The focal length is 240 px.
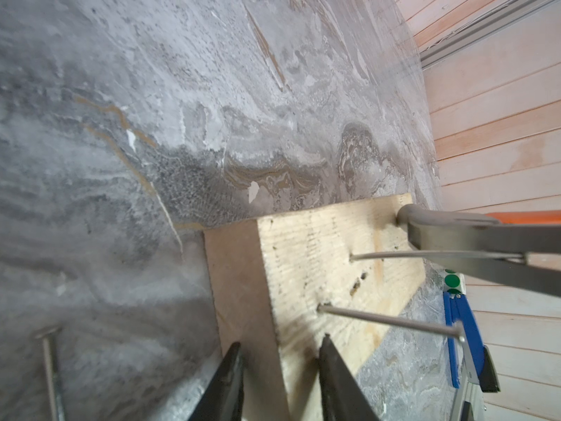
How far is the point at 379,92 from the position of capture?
0.319m

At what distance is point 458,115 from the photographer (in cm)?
59.7

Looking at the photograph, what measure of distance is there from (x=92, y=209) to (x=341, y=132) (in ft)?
0.650

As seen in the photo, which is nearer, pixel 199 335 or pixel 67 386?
pixel 67 386

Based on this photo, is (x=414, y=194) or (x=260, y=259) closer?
(x=260, y=259)

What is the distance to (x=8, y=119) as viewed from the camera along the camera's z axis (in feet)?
0.227

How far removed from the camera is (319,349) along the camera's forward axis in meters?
0.094

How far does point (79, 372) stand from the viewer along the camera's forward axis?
2.81 inches

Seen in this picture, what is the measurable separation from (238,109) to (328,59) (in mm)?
136

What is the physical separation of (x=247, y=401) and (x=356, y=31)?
1.141ft

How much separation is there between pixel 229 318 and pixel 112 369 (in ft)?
0.134

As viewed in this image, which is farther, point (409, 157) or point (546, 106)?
point (546, 106)

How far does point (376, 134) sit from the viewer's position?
11.28 inches

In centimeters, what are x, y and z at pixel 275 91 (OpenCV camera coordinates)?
(-0.4, -7.4, 15.9)

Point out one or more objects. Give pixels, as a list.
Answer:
- nail [404, 255]

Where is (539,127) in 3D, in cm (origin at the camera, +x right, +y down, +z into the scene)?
(55.7, -16.7, 50.7)

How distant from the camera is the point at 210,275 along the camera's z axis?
0.105 metres

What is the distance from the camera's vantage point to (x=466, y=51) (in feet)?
1.901
